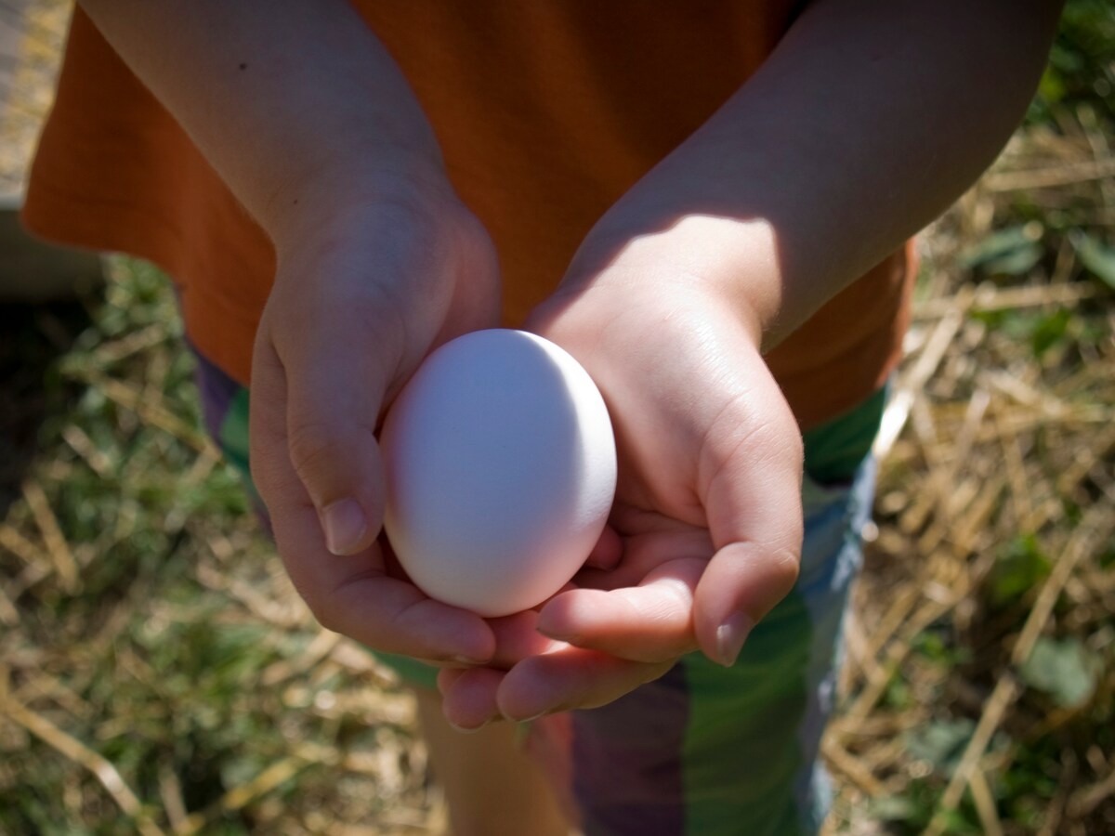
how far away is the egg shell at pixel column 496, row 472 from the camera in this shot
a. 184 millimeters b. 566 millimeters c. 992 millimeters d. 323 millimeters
d. 323 millimeters
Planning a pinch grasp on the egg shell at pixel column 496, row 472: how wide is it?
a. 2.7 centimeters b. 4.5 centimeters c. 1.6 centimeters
b. 4.5 centimeters
